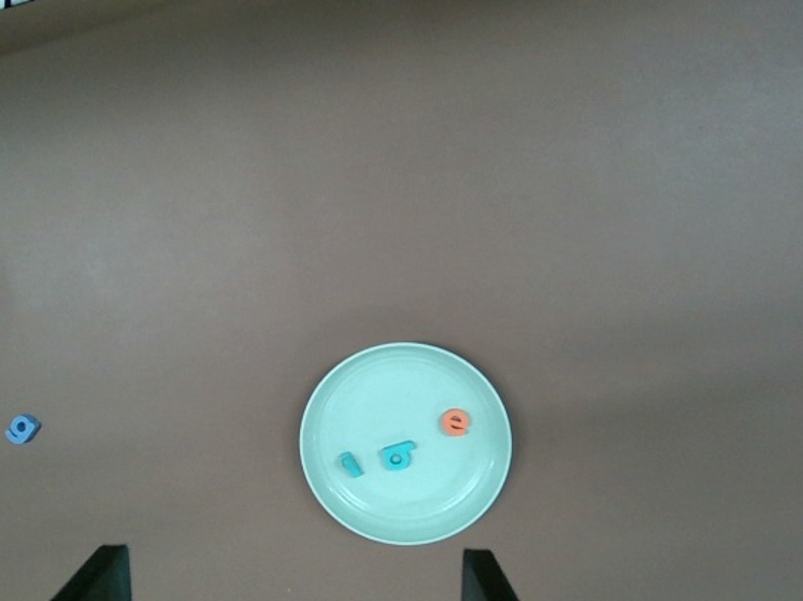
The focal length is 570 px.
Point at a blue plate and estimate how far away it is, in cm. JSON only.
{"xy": [402, 481], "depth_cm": 56.1}
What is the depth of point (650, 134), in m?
0.495
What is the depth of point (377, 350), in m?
0.529
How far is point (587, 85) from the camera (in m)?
0.495
